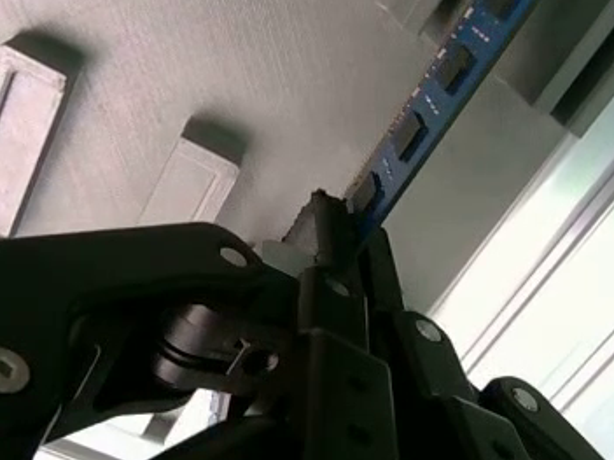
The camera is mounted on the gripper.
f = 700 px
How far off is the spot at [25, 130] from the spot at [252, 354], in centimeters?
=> I'd say 10.3 cm.
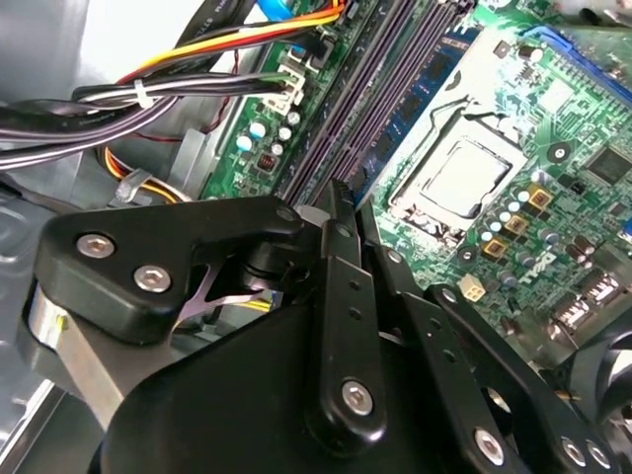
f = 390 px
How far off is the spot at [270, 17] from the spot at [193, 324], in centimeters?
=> I'd say 21.1 cm.
